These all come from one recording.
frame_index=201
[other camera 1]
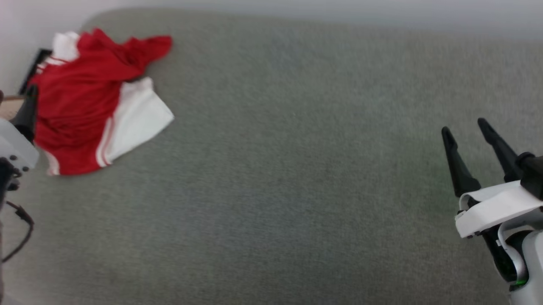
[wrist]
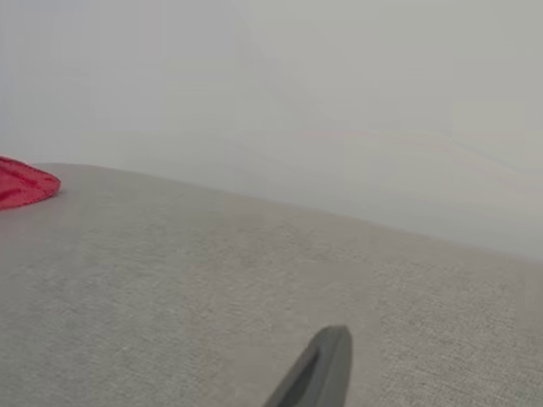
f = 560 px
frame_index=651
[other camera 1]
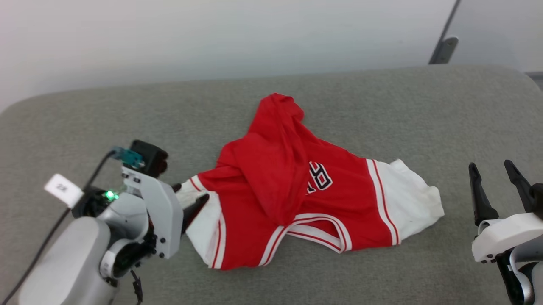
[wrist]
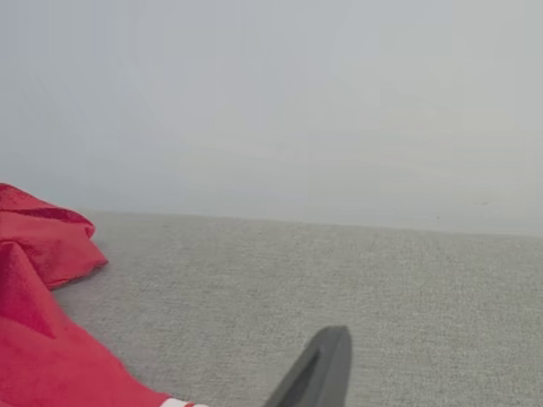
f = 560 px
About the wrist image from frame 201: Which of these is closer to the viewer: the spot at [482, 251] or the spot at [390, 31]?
The spot at [482, 251].

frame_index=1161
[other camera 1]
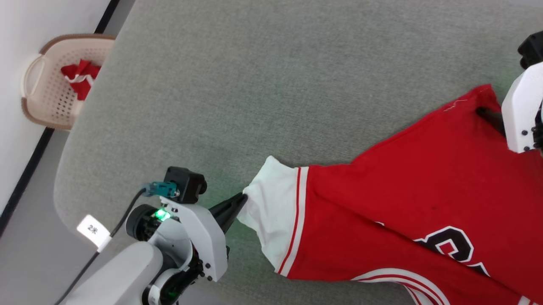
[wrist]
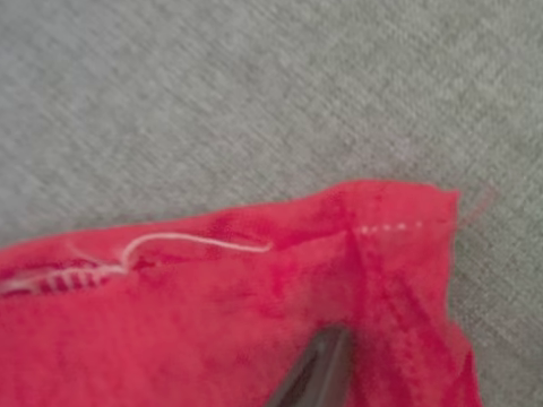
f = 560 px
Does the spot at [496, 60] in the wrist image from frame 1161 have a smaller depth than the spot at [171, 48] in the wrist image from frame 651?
Yes.

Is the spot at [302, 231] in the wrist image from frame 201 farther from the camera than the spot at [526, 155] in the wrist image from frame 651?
No.

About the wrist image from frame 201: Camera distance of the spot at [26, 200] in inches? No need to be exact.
21 in.

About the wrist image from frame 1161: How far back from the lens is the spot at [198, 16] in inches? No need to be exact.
5 in.

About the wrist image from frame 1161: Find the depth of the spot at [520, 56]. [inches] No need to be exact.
4 in.

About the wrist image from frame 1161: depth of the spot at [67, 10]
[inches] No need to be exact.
5 in.

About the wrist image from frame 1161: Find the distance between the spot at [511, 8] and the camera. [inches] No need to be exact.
4 in.

